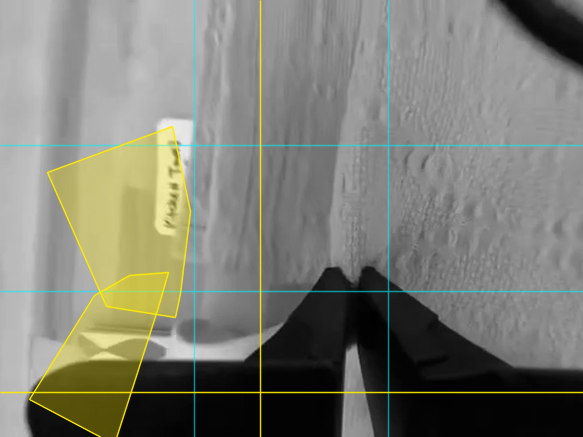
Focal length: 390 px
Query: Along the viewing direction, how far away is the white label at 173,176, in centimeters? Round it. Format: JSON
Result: {"estimate_cm": 17}
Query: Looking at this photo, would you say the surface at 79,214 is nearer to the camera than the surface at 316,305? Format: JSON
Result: {"estimate": false}
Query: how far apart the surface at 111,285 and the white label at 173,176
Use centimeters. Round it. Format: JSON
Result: {"estimate_cm": 6}
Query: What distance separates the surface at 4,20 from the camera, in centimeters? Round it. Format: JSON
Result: {"estimate_cm": 18}
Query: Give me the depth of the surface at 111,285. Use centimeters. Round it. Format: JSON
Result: {"estimate_cm": 19}
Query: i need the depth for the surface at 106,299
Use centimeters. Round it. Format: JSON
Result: {"estimate_cm": 19}
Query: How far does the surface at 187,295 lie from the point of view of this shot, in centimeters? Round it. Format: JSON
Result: {"estimate_cm": 18}
